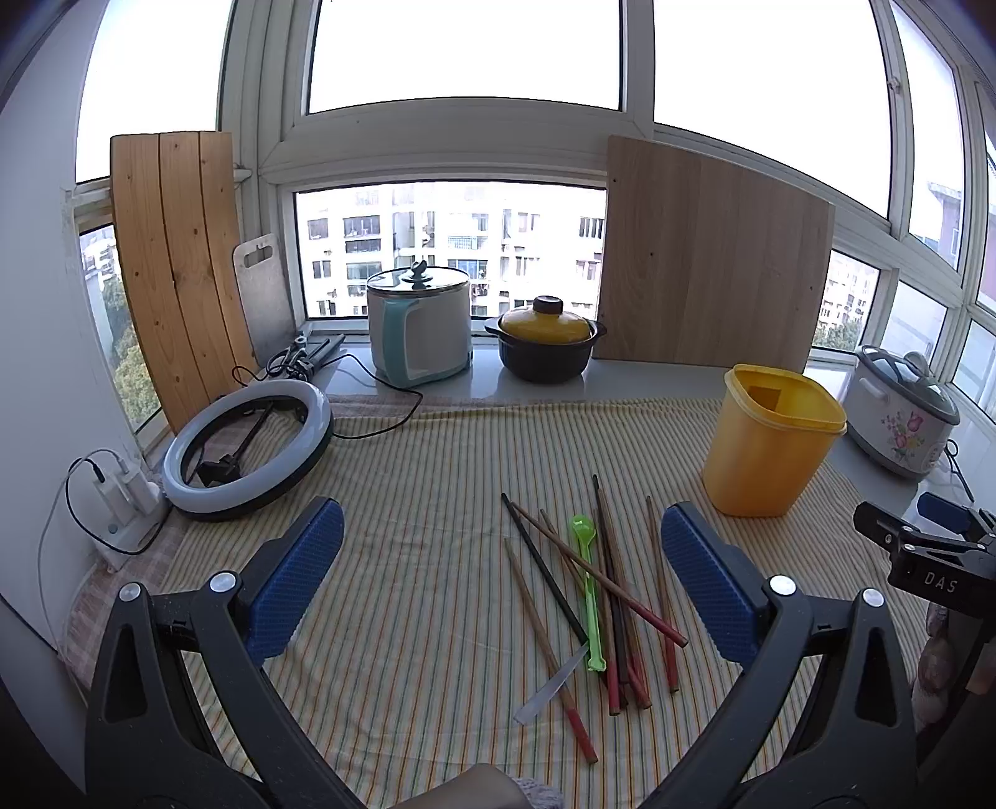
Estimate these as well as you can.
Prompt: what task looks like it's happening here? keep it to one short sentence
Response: it looks like the gripper is about to pick up the utensils scattered on the cloth, maybe to tidy them away.

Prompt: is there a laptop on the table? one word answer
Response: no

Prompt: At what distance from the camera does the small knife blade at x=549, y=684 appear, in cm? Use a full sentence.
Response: The distance between the camera and the small knife blade at x=549, y=684 comes out to 21.2 centimeters.

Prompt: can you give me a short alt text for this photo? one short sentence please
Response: a gripper reaches over a striped cloth with scattered utensils, in front of a windowsill lined with cookware.

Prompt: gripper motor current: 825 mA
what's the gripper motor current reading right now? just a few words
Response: it's 825 mA

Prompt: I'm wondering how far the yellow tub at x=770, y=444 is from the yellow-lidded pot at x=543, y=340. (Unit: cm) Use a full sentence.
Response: In the real scene, the yellow-lidded pot at x=543, y=340 and the yellow tub at x=770, y=444 are separated by 35.9 centimeters, point to point.

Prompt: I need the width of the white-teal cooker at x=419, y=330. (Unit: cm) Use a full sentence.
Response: The physical width of the white-teal cooker at x=419, y=330 comes out to 16.0 centimeters.

